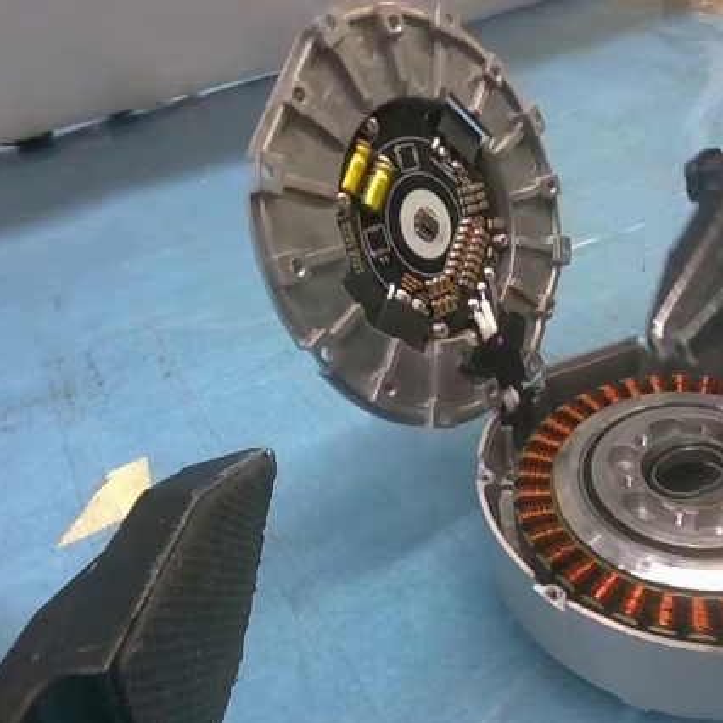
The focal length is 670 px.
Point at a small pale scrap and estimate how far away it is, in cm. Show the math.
Location: (124, 484)
Edge pixels: (78, 540), (147, 458)
Apparent size = √((147 − 78)² + (540 − 458)²) = 107 px
Actual size ≈ 3.4 cm
Distance from the camera = focal length × actual size ÷ apparent size = 670 × 3.4 ÷ 107 = 21.3 cm
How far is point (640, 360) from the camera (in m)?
0.172
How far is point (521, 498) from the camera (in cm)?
14.5
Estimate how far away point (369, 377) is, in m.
0.126
